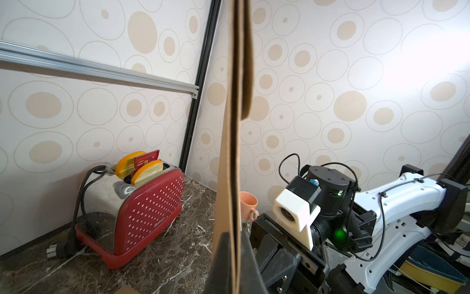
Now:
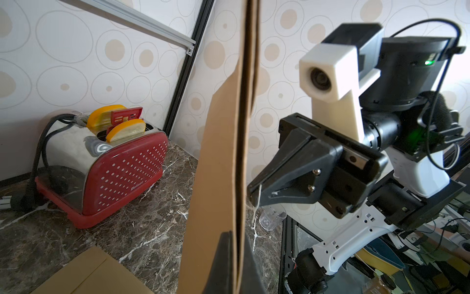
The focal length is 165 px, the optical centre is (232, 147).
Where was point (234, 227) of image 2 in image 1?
moved
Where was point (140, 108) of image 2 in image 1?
[157, 151]
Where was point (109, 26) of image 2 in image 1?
[129, 90]
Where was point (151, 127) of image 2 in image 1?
[168, 166]
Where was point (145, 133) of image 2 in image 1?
[163, 172]
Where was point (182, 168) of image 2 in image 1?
[200, 200]
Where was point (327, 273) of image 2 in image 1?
[366, 289]
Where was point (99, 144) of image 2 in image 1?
[125, 187]
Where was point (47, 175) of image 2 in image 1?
[84, 222]
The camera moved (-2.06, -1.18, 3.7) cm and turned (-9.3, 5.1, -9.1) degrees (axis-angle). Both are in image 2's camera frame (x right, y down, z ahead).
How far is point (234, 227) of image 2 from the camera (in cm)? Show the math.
Same point in image 1: it moved, so can't triangulate
Depth ~ 7.8 cm
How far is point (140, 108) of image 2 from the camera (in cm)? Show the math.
Same point in image 1: (157, 151)
Lens distortion: small
Corrected for the turn = (157, 151) rotated by (9.3, -5.1, 9.1) degrees = (140, 110)
Disparity in y = 110 - 108 = 2 px, too small to triangulate
Depth ~ 43.3 cm
